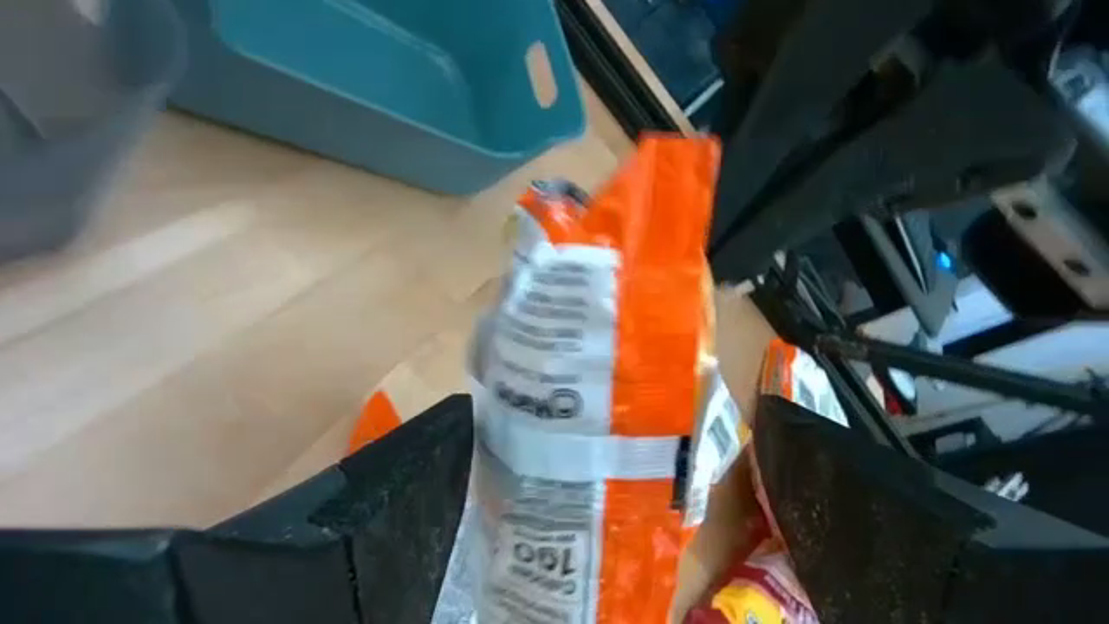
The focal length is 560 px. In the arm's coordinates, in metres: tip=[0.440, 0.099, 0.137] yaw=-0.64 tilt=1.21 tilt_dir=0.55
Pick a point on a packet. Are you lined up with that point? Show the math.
Packet: at (607, 415)
Spot straight below the gripper: (611, 416)
Error right in the picture ≈ -0.009 m
Error up in the picture ≈ -0.007 m
Picture right, in the arm's axes = (cos(yaw), sin(yaw)) = (cos(-0.64), sin(-0.64)) = (0.802, -0.597)
Picture up, in the arm's axes = (-sin(yaw), cos(yaw)) = (0.597, 0.802)
Move = error right × picture right + error up × picture up = -0.009 × (0.802, -0.597) + (-0.007) × (0.597, 0.802) = (-0.011, 0.000) m
Target = tip + move = (0.440, 0.099) + (-0.011, 0.000) = (0.429, 0.099) m
Length of the move = √((-0.011)² + 0.000²) = 0.011 m
Lined up (within 0.02 m)? 0.011 < 0.02, so yes
